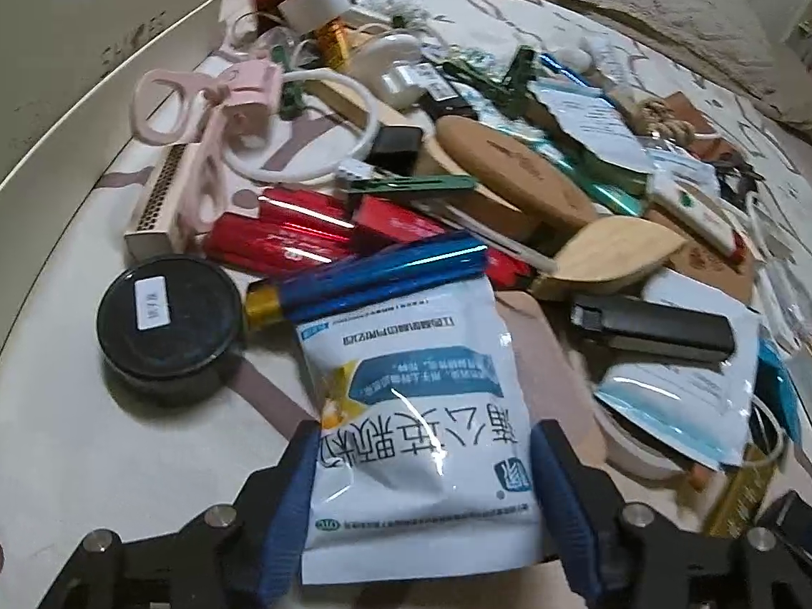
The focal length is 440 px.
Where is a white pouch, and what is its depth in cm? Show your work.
Position in the image: (412, 400)
Opposite edges: (320, 444), (530, 417)
Apparent size = sqrt((530 - 320)^2 + (444 - 417)^2) = 212 px
Real size: about 5.7 cm
Depth = focal length * real size / apparent size = 440 * 5.7 / 212 = 11.8 cm
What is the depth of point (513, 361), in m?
0.13
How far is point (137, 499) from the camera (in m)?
0.10
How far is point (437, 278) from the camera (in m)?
0.14
